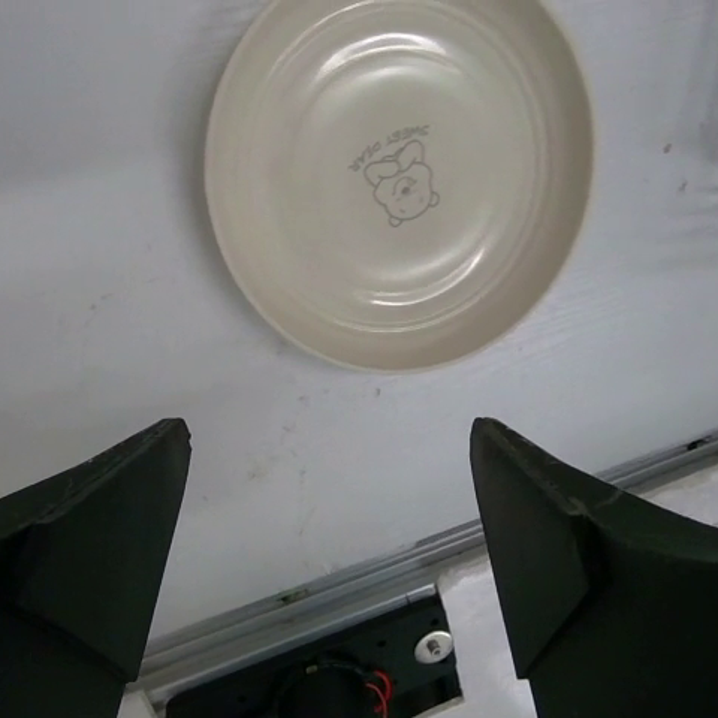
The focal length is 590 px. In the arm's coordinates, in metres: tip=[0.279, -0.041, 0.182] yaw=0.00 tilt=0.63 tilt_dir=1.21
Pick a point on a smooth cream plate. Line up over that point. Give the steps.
Smooth cream plate: pixel (314, 225)
Where the gripper would land: (264, 314)
Offset right in the image ≈ 0.030 m
Offset up in the image ≈ 0.039 m
Image right, in the arm's axes = (cos(yaw), sin(yaw)) = (cos(0.00), sin(0.00)) = (1.000, 0.000)
Image up, in the arm's axes = (-sin(yaw), cos(yaw)) = (0.000, 1.000)
Move = offset right * image right + offset up * image up = 0.030 * (1.000, 0.000) + 0.039 * (0.000, 1.000) = (0.030, 0.039) m
New position = tip + move = (0.279, -0.041) + (0.030, 0.039) = (0.309, -0.002) m
Length of the move = sqrt(0.030^2 + 0.039^2) = 0.049 m
Lined up before the move (within 0.02 m)? 0.049 >= 0.02, so no
